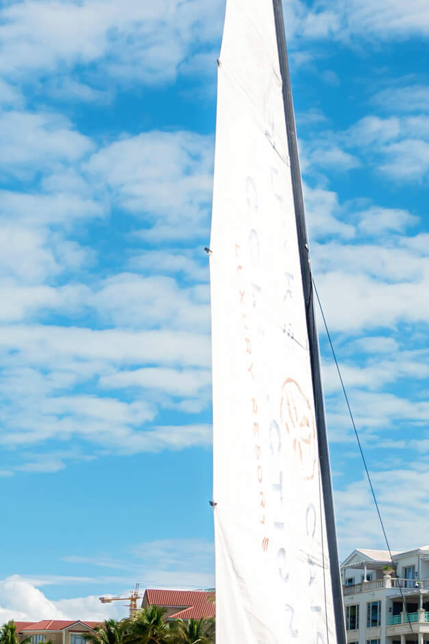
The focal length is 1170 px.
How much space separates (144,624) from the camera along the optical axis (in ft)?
212

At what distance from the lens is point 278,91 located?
8.59 meters

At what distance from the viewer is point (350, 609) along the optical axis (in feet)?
235

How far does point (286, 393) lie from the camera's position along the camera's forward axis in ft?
26.1

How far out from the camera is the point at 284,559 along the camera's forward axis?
7.52m

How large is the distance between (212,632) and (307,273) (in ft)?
203

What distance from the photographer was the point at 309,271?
8.40 metres

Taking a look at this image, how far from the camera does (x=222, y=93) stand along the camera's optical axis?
8.13m

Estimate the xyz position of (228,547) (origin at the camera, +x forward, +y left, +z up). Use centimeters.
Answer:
(721, -8, -140)

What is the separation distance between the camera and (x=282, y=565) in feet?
24.6

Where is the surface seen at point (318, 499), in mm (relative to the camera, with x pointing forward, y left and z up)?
(7948, -708, -1213)

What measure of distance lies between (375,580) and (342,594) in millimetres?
65416

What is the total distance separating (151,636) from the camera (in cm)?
6403

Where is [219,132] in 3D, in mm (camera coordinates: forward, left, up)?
(8080, -35, 1284)
